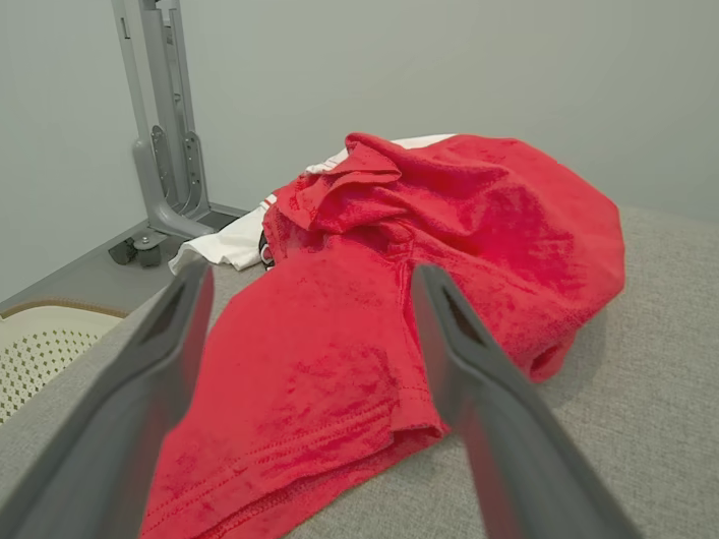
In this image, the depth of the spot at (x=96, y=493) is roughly 5.8 centimeters.
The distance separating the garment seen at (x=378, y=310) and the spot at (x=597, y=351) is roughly 13.0 centimeters.
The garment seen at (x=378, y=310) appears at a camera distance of 25.1 centimeters.
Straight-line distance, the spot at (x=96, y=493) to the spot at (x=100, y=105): 94.3 centimeters.
